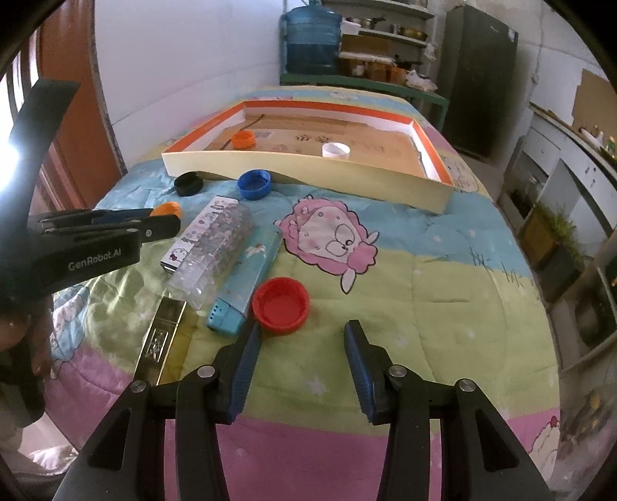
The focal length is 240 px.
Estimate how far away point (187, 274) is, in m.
0.132
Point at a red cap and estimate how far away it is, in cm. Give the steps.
Pixel: (281, 304)
Edge pixels: (252, 300), (309, 310)
Apparent span = √((309 − 252)² + (310 − 300)²) = 58 px
Actual span ≈ 3.1 cm
Depth = focal length × actual span ÷ apparent span = 240 × 3.1 ÷ 58 = 12.8 cm
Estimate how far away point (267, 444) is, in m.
0.088
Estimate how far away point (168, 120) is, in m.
0.326
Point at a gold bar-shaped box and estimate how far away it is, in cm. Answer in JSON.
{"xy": [160, 339], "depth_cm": 10.3}
